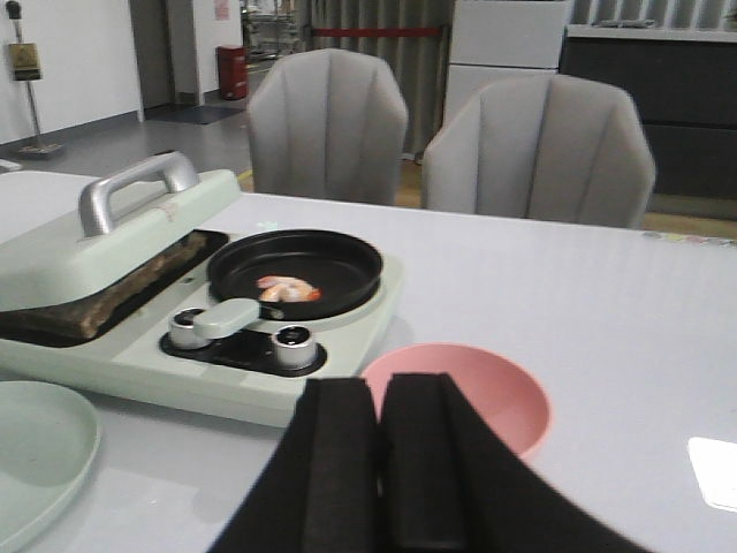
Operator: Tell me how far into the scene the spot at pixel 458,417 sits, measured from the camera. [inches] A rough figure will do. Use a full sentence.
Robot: The z-distance from the camera to the spot at pixel 458,417 is 4 in.
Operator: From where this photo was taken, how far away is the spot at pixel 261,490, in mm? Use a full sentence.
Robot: The spot at pixel 261,490 sits 78 mm from the camera.
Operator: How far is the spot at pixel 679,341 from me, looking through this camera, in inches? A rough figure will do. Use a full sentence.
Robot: The distance from the camera to the spot at pixel 679,341 is 23 in.
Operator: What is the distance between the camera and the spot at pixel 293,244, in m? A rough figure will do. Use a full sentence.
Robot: The camera sees the spot at pixel 293,244 at a depth of 0.60 m.
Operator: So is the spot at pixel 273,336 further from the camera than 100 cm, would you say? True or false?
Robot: false
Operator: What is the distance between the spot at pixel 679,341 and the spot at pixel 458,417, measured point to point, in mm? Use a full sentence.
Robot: The segment joining the spot at pixel 679,341 and the spot at pixel 458,417 has a length of 571 mm.
